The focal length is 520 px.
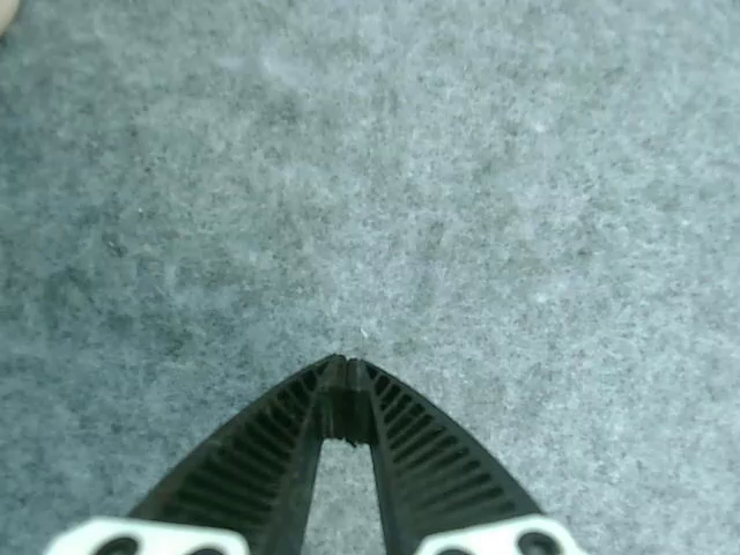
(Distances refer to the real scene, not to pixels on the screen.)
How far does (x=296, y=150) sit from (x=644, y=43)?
107mm

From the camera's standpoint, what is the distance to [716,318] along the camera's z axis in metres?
0.150

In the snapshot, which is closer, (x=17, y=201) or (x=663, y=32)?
(x=17, y=201)

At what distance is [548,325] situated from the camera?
14.4 cm

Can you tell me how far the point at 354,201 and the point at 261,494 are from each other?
0.261ft

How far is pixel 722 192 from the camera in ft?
0.503

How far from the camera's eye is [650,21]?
0.508ft

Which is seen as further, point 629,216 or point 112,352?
point 629,216

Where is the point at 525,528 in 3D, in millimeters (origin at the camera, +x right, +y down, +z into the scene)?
(20, 36, 75)

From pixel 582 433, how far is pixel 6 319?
150 mm

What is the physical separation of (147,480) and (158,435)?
0.011m

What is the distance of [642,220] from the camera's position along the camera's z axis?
0.491 ft

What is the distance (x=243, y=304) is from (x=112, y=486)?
0.175 feet

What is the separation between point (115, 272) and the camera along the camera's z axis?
13.1 centimetres

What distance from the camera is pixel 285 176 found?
13.8cm

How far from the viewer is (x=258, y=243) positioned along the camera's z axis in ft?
0.444

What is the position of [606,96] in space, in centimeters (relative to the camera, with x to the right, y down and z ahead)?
(6.5, -5.2, 15.1)

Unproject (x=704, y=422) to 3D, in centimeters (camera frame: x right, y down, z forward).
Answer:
(9.1, 4.1, 14.8)

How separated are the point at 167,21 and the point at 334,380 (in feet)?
0.342

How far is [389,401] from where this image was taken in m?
0.109
